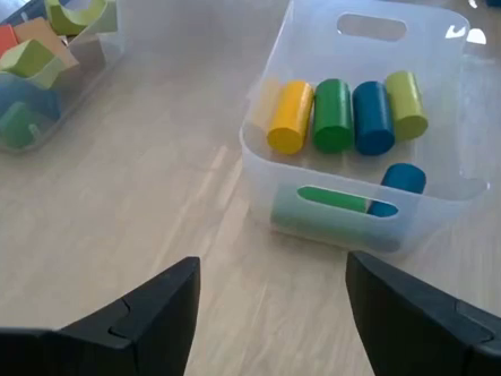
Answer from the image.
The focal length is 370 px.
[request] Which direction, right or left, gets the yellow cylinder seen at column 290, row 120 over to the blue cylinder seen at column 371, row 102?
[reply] Right
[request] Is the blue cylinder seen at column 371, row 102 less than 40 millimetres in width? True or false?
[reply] True
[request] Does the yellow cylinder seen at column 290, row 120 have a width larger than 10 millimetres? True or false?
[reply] True
